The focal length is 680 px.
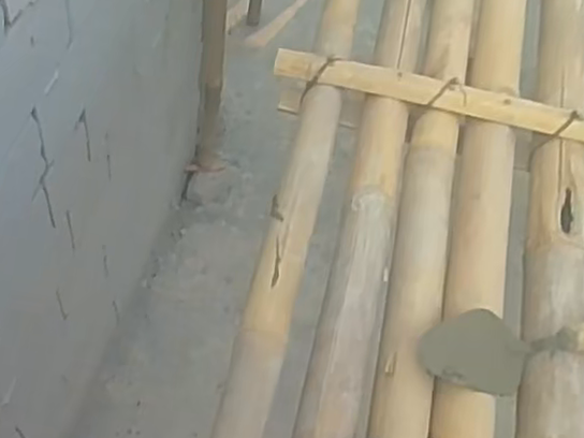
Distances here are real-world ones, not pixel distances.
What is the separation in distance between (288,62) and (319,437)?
52.0 cm

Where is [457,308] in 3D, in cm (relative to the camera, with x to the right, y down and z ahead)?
(17.7, 10.1, 79.8)

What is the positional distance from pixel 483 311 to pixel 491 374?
0.226 ft

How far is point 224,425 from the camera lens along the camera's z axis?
0.677m

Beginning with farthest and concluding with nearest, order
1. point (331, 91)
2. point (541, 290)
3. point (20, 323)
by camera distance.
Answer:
point (20, 323), point (331, 91), point (541, 290)

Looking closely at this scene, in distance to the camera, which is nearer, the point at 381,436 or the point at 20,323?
the point at 381,436

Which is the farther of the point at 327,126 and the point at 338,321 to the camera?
the point at 327,126

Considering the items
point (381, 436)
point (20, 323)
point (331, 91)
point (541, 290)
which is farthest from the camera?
point (20, 323)

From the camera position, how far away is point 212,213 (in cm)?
296.3

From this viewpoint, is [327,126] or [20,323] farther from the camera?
[20,323]

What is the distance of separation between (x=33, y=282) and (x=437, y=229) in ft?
3.357

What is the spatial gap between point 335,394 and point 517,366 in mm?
204

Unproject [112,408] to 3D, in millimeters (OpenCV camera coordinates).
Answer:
(-643, 683, 2354)

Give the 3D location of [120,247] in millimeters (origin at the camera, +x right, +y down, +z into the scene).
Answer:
(-560, 93, 2179)

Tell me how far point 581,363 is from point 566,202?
218mm

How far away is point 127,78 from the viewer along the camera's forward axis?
5.965ft

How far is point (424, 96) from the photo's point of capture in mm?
957

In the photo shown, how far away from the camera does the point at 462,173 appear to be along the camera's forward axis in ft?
3.061

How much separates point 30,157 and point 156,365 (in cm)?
131.9

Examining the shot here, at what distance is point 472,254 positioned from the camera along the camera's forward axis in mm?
839

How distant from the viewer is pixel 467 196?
0.898 meters

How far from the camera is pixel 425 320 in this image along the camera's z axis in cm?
78.0

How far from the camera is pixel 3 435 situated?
160.6cm
